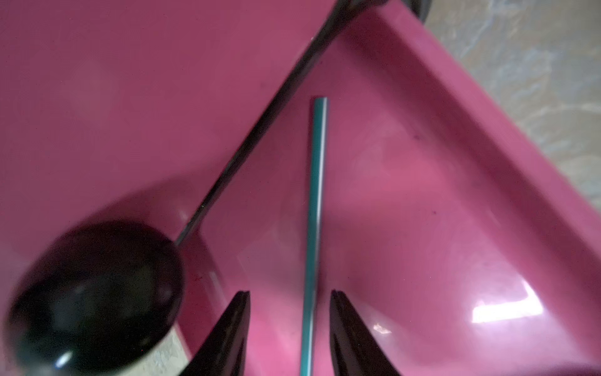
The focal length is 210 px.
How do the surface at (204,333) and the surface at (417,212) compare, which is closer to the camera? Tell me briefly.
I'd say the surface at (417,212).
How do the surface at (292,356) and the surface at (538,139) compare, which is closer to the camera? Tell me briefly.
I'd say the surface at (538,139).
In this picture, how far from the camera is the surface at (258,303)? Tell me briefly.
About 5.0 inches.
